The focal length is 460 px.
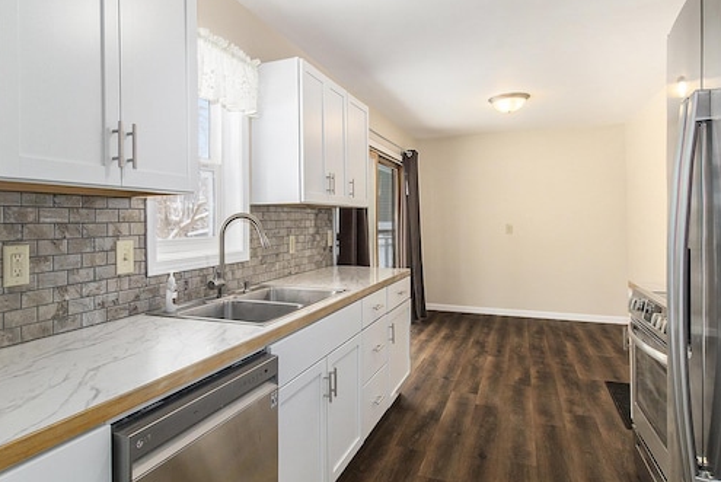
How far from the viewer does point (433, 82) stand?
12.9 feet

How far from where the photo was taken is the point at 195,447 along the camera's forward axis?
1.06 meters

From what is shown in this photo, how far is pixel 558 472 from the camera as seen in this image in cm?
232

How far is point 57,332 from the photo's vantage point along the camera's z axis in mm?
1378

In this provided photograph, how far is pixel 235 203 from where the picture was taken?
2.43 metres

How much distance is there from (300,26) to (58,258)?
6.73ft

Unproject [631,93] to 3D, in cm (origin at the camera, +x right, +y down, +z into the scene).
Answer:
(246, -134, 433)

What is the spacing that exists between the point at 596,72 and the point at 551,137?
230 cm

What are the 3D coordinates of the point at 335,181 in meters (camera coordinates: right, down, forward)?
(-0.16, -0.38, 2.90)

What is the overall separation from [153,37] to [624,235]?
230 inches

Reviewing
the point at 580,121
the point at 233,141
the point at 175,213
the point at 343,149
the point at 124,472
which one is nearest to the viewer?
the point at 124,472

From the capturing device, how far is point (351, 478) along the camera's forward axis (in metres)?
2.20

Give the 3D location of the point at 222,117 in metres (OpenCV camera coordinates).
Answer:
(-0.74, -0.66, 2.38)

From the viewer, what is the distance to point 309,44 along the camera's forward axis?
3066mm

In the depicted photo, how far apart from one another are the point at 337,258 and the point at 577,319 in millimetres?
3604

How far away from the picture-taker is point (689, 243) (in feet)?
3.48

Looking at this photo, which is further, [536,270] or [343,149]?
[536,270]

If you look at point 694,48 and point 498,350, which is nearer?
point 694,48

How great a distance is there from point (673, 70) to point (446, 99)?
11.0 feet

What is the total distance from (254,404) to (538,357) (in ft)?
11.9

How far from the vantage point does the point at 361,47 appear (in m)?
3.12

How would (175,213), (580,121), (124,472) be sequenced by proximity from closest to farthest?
(124,472)
(175,213)
(580,121)

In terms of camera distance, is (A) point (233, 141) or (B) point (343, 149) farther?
(B) point (343, 149)
